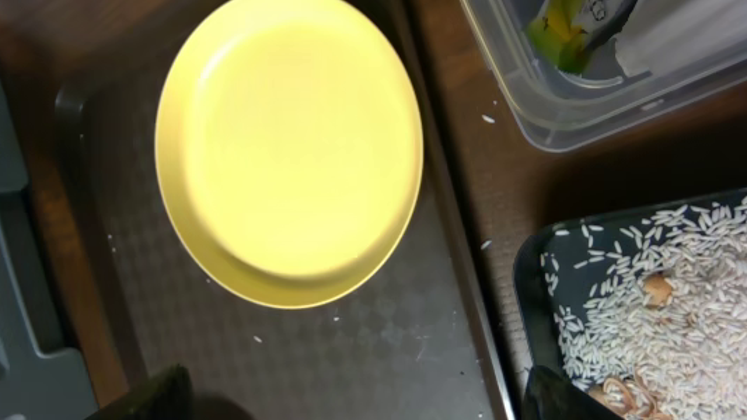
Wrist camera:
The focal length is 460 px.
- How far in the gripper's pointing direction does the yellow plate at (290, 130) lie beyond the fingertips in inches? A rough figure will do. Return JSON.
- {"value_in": 8}
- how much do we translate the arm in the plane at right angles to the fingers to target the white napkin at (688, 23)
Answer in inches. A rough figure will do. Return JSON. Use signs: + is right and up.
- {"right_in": 5, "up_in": 3}
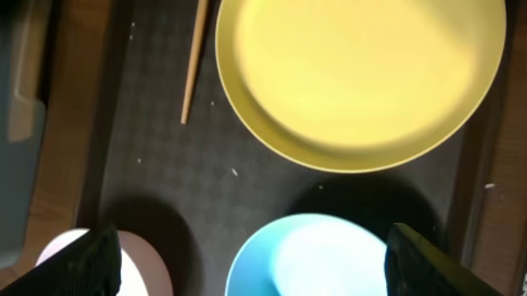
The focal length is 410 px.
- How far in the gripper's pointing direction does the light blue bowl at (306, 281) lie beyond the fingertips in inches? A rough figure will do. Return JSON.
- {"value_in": 5}
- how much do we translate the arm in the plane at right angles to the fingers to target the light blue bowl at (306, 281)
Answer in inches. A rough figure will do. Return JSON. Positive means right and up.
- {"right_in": 2, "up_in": -6}
